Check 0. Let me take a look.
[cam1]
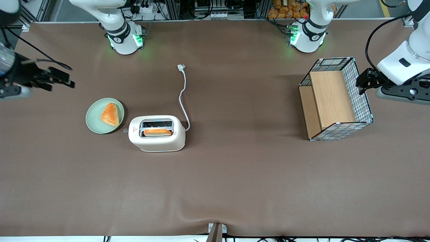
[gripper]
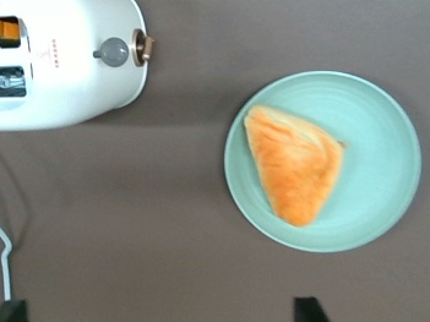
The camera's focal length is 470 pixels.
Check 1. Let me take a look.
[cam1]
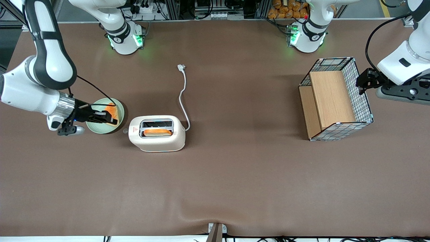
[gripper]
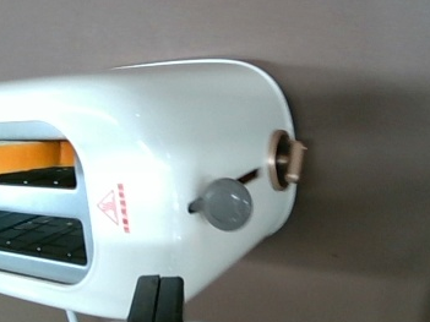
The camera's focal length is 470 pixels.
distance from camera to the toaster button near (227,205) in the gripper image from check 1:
20.9 cm.
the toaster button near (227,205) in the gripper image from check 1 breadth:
2.3 cm.
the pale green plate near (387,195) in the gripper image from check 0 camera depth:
50.1 cm.
